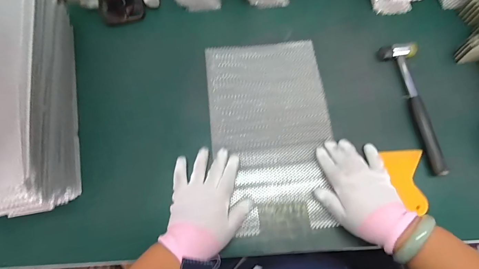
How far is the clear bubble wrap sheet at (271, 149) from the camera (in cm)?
44.7
